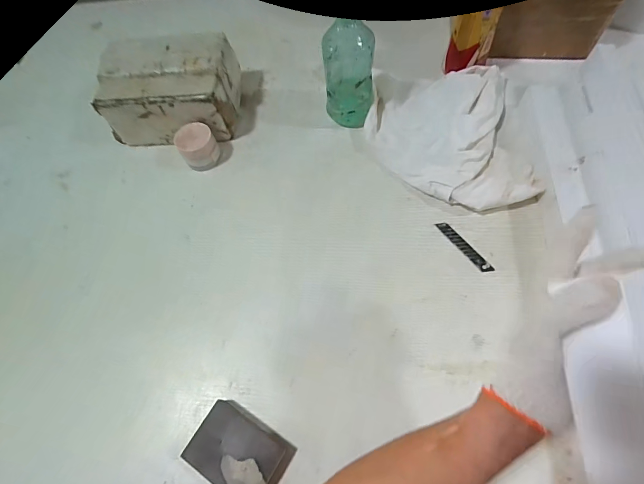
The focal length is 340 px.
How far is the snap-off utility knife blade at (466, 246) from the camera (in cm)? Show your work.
Edge pixels: (440, 223), (490, 272)
Real size ≈ 10.1 cm
Apparent size = √((490 - 440)² + (272 - 223)²) = 70 px
Depth = focal length · real size / apparent size = 340 · 10.1 / 70 = 49.1 cm
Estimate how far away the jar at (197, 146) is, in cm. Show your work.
Edge pixels: (185, 124), (211, 168)
Real size ≈ 8.7 cm
Apparent size = √((211 - 185)² + (168 - 124)²) = 51 px
Depth = focal length · real size / apparent size = 340 · 8.7 / 51 = 58.0 cm
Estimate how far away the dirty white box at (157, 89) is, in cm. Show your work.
Edge pixels: (91, 101), (240, 101)
Real size ≈ 26.8 cm
Apparent size = 240 - 91 = 149 px
Depth = focal length · real size / apparent size = 340 · 26.8 / 149 = 61.2 cm
